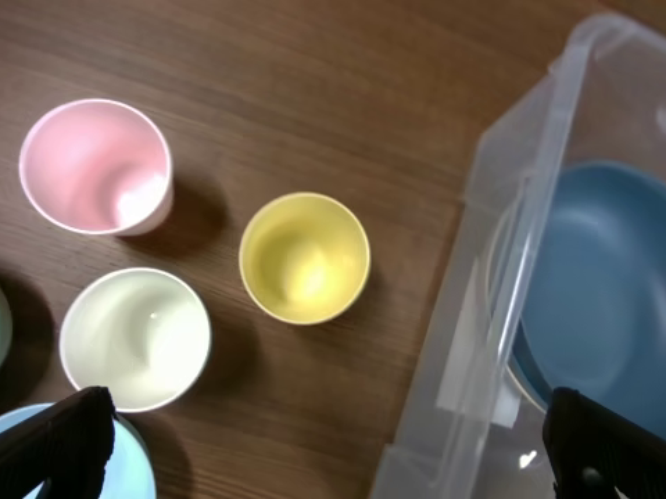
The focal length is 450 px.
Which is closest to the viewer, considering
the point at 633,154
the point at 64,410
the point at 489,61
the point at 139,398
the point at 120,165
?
the point at 64,410

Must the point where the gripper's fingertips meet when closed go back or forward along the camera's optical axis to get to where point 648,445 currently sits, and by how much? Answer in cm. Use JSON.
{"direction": "back", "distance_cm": 2.8}

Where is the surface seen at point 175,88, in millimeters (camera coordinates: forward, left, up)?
(343, 120, 123)

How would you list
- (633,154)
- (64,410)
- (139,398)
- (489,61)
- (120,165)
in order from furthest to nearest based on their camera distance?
1. (489,61)
2. (633,154)
3. (120,165)
4. (139,398)
5. (64,410)

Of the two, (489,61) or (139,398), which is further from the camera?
(489,61)

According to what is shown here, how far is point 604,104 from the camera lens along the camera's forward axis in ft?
1.025

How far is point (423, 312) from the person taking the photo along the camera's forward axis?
0.361 meters

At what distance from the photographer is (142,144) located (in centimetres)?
29.2

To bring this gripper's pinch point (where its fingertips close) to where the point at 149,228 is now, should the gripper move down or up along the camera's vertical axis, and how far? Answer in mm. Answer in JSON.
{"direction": "up", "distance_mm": 48}

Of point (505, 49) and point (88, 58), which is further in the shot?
point (505, 49)

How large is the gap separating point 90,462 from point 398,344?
0.288 m

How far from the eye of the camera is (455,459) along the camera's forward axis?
219 mm

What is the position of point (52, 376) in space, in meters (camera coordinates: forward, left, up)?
(0.306, 0.193, -0.087)

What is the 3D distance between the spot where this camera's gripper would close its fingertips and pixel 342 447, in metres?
0.269

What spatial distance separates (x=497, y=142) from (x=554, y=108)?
9.0 cm

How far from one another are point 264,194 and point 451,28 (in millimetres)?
223

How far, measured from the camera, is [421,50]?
15.18 inches

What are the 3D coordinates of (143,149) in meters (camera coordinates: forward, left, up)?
(0.300, 0.127, 0.067)

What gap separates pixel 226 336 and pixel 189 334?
2.7 cm

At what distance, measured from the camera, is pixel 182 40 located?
1.141ft

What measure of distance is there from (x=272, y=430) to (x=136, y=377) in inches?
4.11

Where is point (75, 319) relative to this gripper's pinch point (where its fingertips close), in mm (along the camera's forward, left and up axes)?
(147, 139, -4)

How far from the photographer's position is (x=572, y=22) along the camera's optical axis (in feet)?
1.373

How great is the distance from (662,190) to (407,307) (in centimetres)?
21.6

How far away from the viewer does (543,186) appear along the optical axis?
0.244 meters

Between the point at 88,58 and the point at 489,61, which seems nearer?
the point at 88,58

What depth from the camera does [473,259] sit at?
35.8 cm
